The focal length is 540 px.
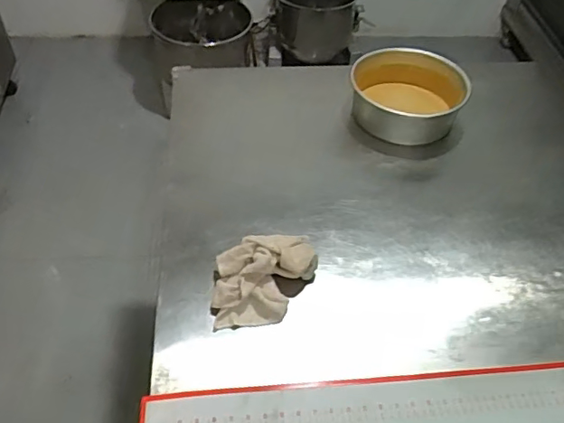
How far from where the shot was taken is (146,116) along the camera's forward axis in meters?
2.378

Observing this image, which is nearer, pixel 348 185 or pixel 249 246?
pixel 249 246

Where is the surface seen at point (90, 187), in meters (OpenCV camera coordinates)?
(-0.734, -0.092, 2.064)

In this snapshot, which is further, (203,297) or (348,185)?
(348,185)

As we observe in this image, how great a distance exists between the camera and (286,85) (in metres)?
1.112

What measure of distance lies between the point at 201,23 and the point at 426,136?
1.557 metres

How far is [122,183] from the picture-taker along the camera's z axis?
2027mm

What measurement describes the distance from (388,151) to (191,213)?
0.389 meters

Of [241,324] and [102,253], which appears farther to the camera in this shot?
[102,253]

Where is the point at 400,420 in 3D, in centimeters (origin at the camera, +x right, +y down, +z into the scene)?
(14.3, 25.2, 64.8)

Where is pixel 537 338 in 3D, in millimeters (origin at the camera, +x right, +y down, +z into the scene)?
(347, 173, 731)

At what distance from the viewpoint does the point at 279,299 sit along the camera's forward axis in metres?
0.734

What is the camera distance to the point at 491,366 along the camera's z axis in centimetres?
70.8

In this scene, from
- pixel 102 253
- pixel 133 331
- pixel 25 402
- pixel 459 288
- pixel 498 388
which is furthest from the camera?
pixel 102 253

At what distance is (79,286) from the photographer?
5.747 feet

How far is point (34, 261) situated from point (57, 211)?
0.788ft

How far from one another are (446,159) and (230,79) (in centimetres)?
47.9

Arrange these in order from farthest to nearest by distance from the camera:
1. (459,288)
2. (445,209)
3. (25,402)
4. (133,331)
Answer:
(133,331) > (25,402) > (445,209) > (459,288)

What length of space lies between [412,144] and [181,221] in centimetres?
44.7

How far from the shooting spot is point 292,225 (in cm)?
83.9

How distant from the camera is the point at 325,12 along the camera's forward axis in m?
2.154

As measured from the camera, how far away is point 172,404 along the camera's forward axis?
638 mm

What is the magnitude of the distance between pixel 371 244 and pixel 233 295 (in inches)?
9.24
